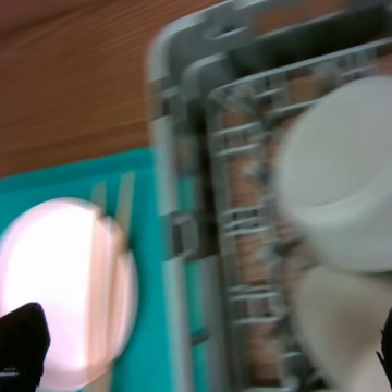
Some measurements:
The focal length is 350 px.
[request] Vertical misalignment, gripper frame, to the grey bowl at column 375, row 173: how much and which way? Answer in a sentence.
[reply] To line the gripper up with the grey bowl at column 375, row 173 in its own frame, it must move 1.1 centimeters up.
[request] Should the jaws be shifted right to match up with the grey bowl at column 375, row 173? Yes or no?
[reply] yes
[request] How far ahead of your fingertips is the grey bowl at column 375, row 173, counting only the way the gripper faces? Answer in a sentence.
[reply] The remaining forward travel before the fingers are even with the grey bowl at column 375, row 173 is 8.4 centimeters.
